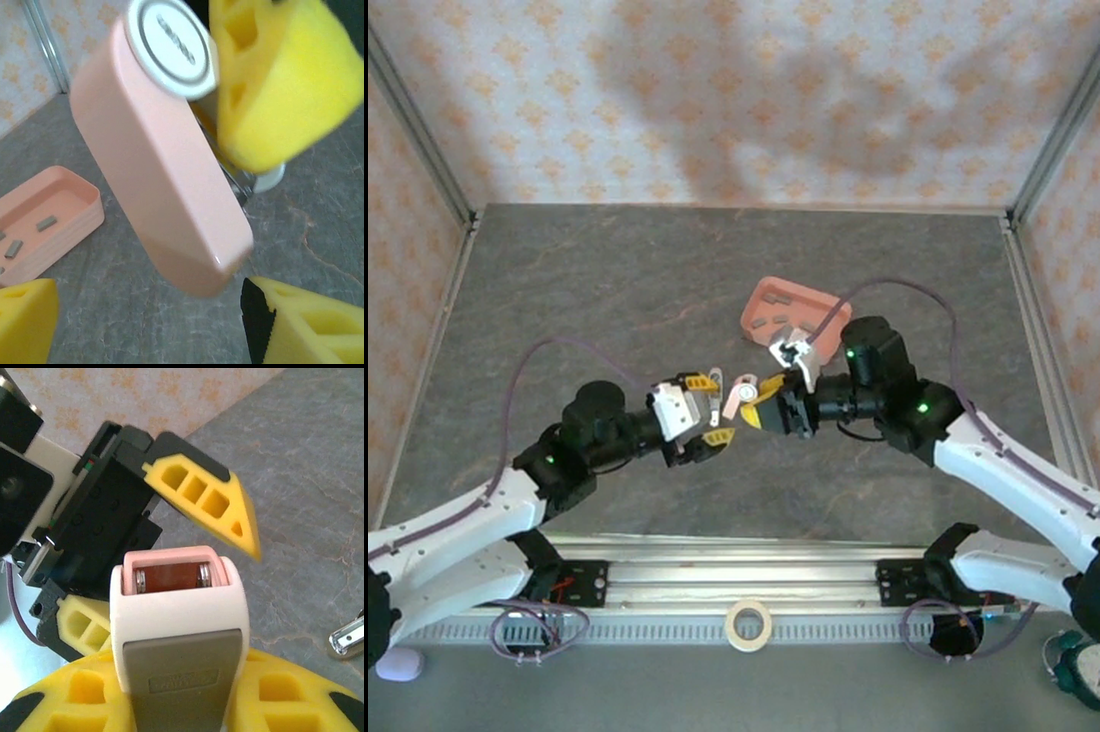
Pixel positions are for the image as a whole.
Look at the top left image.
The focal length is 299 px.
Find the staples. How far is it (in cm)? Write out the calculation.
Position in the image: (13, 249)
Edge pixels: (8, 258), (19, 240)
Size in the image = sqrt((19 - 8)^2 + (258 - 240)^2) = 21 px
Physical size: about 2.6 cm
Distance from the camera = focal length * physical size / size in the image = 299 * 2.6 / 21 = 37.0 cm
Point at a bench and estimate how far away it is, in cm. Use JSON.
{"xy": [131, 326], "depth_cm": 28.3}
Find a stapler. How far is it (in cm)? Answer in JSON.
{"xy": [154, 174], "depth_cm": 6.2}
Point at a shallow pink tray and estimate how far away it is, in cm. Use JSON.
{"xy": [66, 235], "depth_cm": 35.3}
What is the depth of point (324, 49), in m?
0.062
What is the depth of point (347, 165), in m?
0.377
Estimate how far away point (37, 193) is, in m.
0.447
